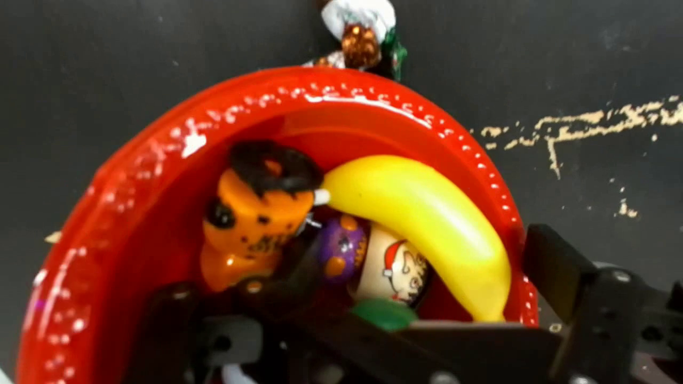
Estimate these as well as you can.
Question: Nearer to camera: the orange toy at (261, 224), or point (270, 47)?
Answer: orange toy at (261, 224)

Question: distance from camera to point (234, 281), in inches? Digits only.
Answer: 5.2

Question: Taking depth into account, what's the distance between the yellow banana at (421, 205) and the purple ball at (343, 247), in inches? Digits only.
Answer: 1.3

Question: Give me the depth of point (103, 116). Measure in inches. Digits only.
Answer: 6.5

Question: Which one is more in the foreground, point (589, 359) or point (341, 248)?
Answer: point (589, 359)

